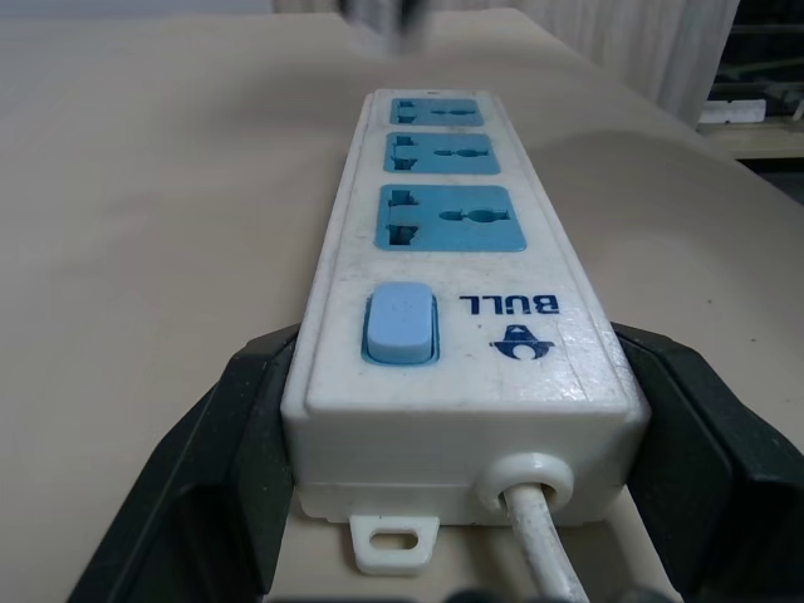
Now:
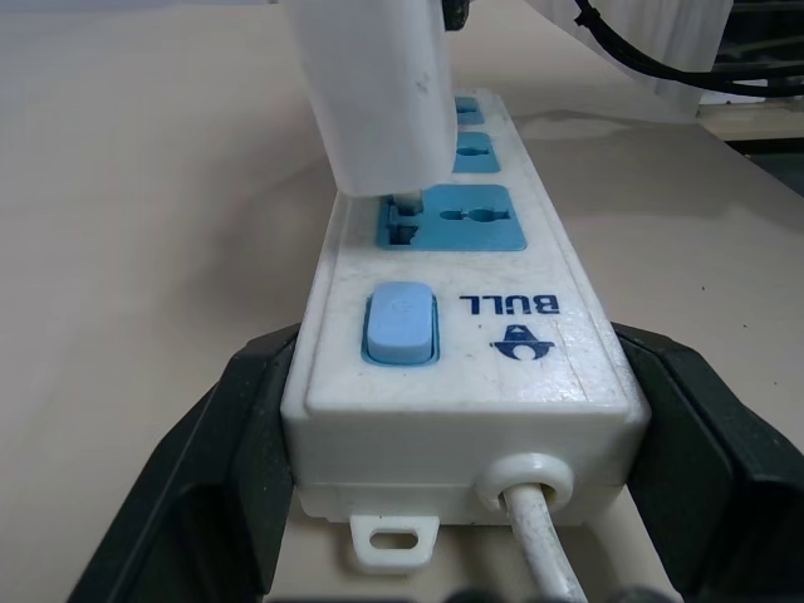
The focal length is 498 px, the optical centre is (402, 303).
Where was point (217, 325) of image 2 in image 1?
[220, 327]
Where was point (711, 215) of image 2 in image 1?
[709, 223]
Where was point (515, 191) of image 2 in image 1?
[515, 192]
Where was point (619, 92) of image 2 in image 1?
[618, 102]
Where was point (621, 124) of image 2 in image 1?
[619, 134]
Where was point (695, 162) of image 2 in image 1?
[693, 171]
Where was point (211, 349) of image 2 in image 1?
[214, 351]
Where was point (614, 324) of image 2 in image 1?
on the gripper
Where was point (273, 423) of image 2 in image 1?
on the gripper
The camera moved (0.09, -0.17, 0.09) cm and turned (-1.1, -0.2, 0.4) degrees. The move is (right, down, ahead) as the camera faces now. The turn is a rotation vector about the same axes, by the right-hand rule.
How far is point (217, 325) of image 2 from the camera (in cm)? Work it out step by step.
Same point in image 1: (220, 327)
Lens distortion: small
Corrected for the turn = (220, 327) rotated by (1.1, 0.2, -0.4) degrees = (222, 319)
Parallax in y = 319 - 325 = -6 px, too small to triangulate
Depth by eye: about 13.2 cm
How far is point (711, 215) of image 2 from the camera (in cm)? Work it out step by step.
Same point in image 1: (709, 223)
Lens distortion: small
Corrected for the turn = (709, 223) rotated by (1.1, 0.2, -0.4) degrees = (712, 211)
Parallax in y = 211 - 215 = -4 px, too small to triangulate
Depth by eye: about 17.9 cm
